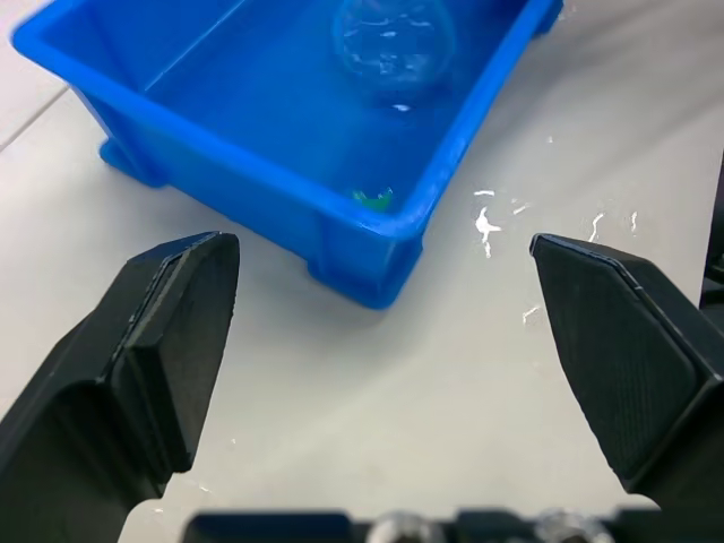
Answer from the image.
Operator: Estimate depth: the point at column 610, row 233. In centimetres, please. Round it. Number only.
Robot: 25
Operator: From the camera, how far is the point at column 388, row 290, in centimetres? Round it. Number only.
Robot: 22
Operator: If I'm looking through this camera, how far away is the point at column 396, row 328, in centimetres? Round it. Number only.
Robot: 22
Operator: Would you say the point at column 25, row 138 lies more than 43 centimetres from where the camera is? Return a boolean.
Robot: false
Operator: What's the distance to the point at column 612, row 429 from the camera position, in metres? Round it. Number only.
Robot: 0.07
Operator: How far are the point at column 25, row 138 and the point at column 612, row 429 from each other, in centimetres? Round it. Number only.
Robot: 33
